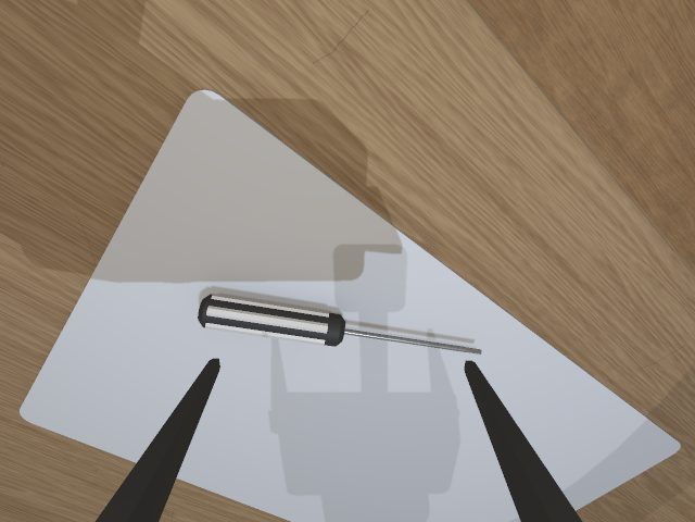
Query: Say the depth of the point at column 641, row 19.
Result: about 73.5 centimetres
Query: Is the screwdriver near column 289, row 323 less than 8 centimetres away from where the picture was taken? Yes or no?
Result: no
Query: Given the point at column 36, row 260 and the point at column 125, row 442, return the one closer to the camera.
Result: the point at column 36, row 260
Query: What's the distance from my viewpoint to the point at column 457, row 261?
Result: about 20.5 centimetres
